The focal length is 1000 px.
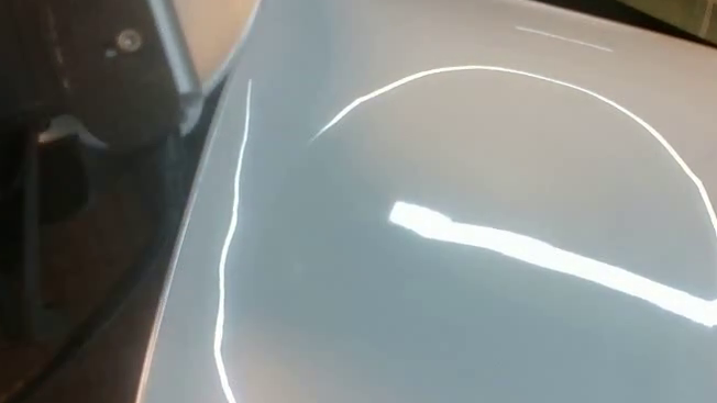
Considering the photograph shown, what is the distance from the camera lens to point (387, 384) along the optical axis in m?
0.377

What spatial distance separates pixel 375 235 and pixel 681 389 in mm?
133

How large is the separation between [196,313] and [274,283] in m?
0.030

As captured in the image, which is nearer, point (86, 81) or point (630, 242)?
point (86, 81)

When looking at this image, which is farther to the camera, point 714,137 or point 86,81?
point 714,137

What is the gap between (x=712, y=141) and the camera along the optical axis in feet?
1.264

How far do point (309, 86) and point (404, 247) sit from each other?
0.237 ft

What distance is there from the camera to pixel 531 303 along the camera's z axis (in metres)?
0.382

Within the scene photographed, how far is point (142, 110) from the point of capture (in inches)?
9.18

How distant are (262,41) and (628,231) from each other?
15.9cm

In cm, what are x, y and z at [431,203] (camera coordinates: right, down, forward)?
(2.8, 0.1, 39.1)

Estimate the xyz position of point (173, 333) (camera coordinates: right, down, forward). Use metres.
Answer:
(-0.067, 0.048, 0.374)

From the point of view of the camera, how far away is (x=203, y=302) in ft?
1.244

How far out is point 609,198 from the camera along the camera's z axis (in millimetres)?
388

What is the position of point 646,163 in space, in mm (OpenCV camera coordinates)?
(114, -16, 389)

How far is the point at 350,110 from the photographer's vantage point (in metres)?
0.398

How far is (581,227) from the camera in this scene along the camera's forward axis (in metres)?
0.387

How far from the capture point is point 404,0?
1.320ft

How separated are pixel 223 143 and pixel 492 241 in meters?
0.108
